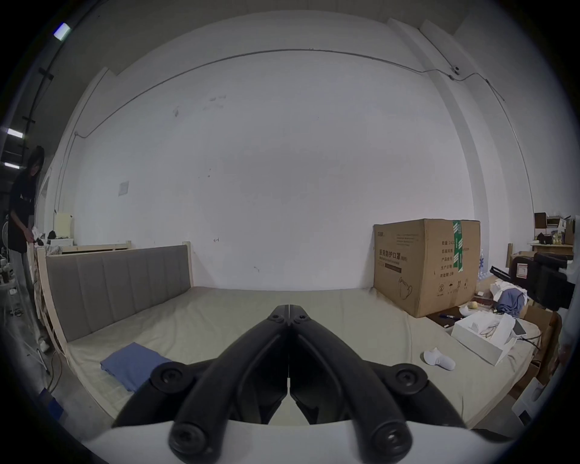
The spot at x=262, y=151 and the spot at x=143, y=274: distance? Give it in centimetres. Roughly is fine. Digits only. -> 124
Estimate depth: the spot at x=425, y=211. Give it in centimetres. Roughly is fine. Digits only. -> 123
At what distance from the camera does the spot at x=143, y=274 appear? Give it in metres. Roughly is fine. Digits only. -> 0.74
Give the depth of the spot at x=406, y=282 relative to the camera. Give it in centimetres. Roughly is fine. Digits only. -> 78
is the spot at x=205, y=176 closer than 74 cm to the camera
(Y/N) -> N.
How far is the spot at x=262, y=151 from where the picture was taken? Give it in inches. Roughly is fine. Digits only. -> 51
